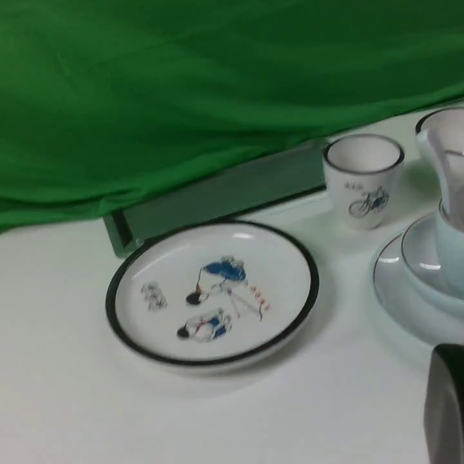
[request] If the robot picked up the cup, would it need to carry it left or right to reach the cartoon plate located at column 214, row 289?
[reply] Left.
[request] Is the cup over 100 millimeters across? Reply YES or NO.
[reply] NO.
